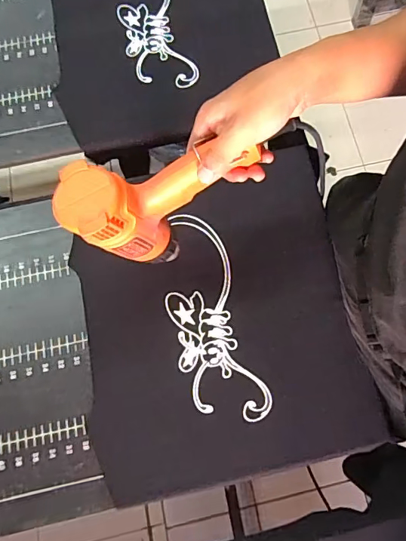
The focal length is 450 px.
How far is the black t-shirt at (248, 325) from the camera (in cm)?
56.8
